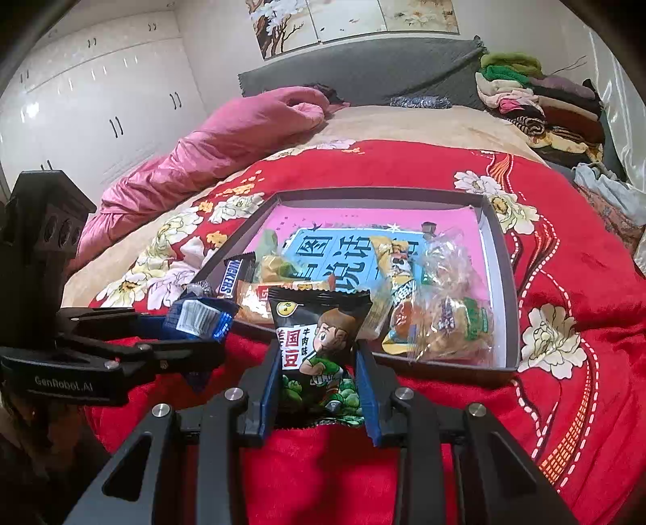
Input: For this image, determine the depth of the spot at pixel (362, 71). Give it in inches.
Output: 54.5 inches
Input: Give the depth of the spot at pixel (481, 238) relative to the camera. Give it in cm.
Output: 22.3 centimeters
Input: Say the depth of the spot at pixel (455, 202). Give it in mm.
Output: 263 millimeters
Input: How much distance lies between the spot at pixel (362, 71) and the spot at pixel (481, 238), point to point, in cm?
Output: 197.7 centimeters
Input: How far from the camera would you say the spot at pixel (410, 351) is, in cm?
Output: 14.5 centimeters
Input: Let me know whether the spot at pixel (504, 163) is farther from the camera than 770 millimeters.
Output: No
